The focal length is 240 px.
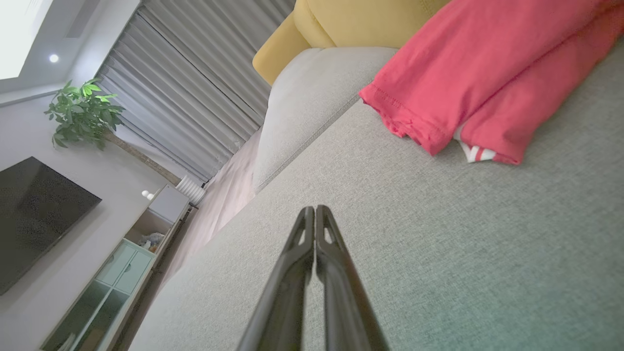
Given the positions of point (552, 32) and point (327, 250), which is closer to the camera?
point (327, 250)

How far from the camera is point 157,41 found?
9.918 ft

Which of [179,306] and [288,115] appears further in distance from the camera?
[288,115]

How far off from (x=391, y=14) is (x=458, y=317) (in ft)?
2.117

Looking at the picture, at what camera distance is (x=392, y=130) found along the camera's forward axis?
0.250m

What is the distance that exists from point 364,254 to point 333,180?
0.365 feet

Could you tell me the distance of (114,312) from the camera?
6.007ft

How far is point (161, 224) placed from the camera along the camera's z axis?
8.651 ft

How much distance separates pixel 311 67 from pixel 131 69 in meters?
3.356

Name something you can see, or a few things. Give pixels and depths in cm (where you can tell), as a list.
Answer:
- garment (477, 78): 16.4 cm
- TV (38, 214)
- plant (83, 112): 257.5 cm
- cabinet (117, 272): 190.3 cm

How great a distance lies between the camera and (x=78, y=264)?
1995 mm

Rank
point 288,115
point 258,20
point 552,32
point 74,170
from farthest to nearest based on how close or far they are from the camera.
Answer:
1. point 258,20
2. point 74,170
3. point 288,115
4. point 552,32

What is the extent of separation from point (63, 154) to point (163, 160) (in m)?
1.252

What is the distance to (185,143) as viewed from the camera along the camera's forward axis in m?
3.749

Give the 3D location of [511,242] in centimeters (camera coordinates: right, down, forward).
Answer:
(10.8, 2.6, 12.8)

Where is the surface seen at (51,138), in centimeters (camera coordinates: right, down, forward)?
(-282.9, -62.0, 247.9)

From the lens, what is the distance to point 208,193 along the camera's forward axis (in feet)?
10.683

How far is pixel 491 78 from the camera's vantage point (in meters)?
0.158
